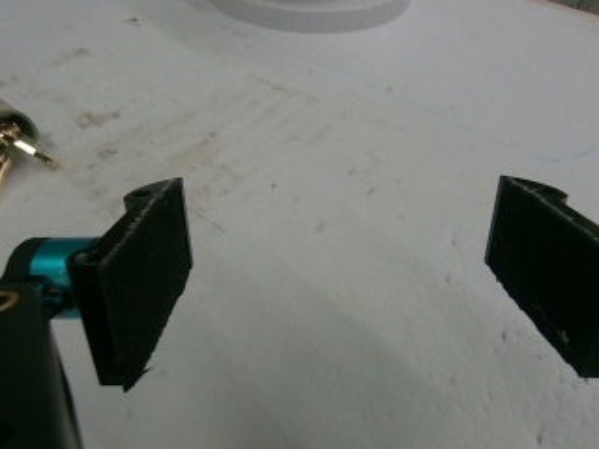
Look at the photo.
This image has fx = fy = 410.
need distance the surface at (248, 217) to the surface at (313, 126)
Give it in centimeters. 7.0 cm
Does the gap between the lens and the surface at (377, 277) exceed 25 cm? Nope
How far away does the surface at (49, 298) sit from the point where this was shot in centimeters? 7.5 cm
